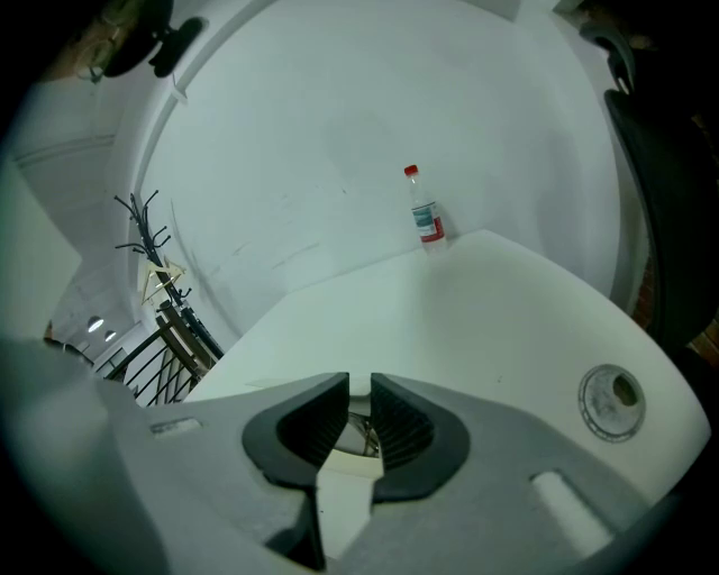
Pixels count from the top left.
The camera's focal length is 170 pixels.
From where this photo was taken, how far away is the point at (x=306, y=180)?
[A] 12 inches
[B] 34 inches
[C] 20 inches
[C] 20 inches
From the camera's point of view, which is nearer: the point at (x=362, y=266) or the point at (x=242, y=325)?
[A] the point at (x=242, y=325)
[B] the point at (x=362, y=266)
[B] the point at (x=362, y=266)
How far is the point at (x=364, y=142) from me, looking through this camera?
[A] 37 inches
[B] 17 inches
[C] 175 inches
[D] 80 inches
[B] 17 inches
Does the point at (x=512, y=266) appear deeper in the image than the point at (x=472, y=188)?
[A] No
[B] Yes
[A] No
What's the as-the-crow-flies distance from the point at (x=364, y=142) to the point at (x=512, y=266)?
[A] 20 inches
[B] 13 inches
[A] 20 inches
If I'm looking through this camera, how far away is the point at (x=411, y=190)?
[A] 32 inches
[B] 15 inches
[B] 15 inches
